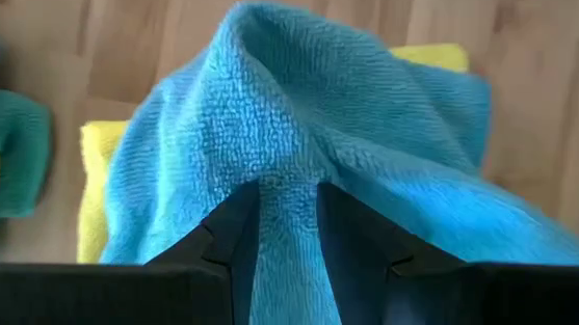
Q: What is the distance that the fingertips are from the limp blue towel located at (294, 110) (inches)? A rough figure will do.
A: It measures 1 in.
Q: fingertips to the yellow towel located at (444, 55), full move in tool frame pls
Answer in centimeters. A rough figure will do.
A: Move 8 cm right, 4 cm up and 7 cm forward.
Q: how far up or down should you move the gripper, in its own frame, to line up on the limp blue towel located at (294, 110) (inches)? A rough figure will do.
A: Shift 1 in up.
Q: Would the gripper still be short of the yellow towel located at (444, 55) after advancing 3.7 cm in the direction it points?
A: yes
